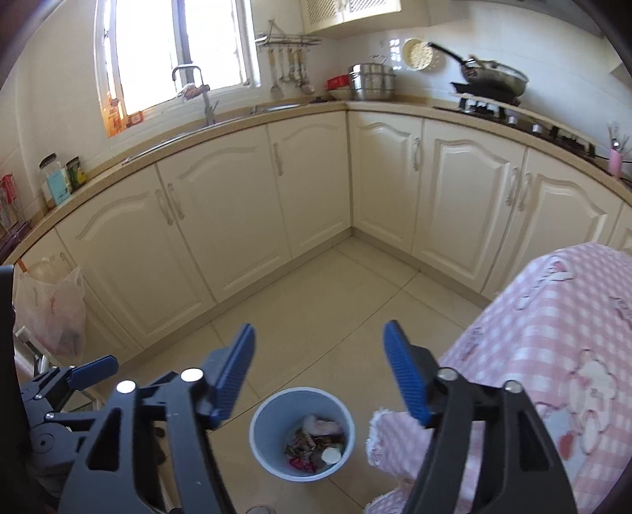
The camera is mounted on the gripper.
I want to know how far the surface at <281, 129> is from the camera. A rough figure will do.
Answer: It's roughly 85 cm from the lens.
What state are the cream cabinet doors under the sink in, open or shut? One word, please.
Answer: Shut
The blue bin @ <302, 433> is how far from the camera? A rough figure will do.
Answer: Its depth is about 63 cm.
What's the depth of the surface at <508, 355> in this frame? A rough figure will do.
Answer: Roughly 15 cm from the viewpoint.
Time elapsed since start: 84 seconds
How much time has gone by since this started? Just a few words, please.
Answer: 84 seconds
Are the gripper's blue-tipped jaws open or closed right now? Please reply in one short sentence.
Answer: The gripper is open.
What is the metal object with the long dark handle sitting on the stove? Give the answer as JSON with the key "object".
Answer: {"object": "pan"}
